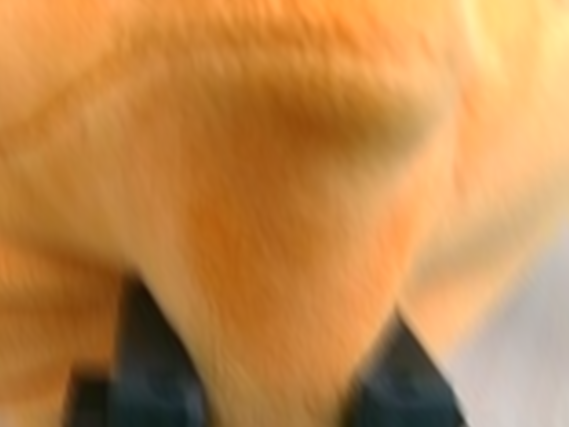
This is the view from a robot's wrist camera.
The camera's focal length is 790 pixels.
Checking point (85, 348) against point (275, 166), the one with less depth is point (275, 166).
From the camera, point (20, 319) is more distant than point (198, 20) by 0.029 m.
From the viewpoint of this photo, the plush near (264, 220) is 0.076 m away.
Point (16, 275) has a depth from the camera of 0.092 m.
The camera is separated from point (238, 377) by 0.083 m.
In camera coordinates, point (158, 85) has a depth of 0.072 m.
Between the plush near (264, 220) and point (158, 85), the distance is 0.016 m.
